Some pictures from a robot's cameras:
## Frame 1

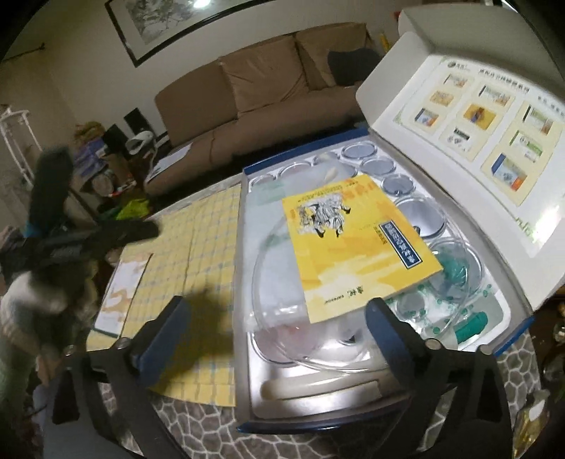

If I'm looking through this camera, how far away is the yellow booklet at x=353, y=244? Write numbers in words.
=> Twenty-one centimetres
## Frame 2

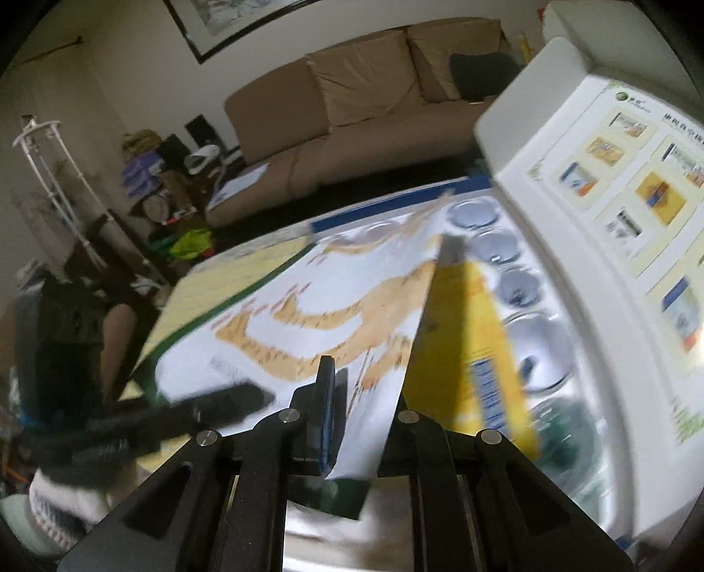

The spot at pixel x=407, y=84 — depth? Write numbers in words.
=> One hundred four centimetres
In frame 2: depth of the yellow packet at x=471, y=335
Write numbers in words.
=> Twenty centimetres
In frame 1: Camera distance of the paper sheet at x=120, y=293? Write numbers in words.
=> Forty-seven centimetres
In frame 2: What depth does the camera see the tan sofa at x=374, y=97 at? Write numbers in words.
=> One hundred ten centimetres
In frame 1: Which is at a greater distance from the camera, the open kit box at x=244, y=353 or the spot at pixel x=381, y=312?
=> The open kit box at x=244, y=353
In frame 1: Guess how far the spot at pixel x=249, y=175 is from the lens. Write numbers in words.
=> Forty-one centimetres
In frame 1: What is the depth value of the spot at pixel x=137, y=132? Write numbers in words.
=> One hundred forty-five centimetres
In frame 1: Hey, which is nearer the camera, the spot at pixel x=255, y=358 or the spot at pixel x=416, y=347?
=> The spot at pixel x=416, y=347
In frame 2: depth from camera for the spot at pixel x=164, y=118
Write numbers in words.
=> One hundred thirty-four centimetres
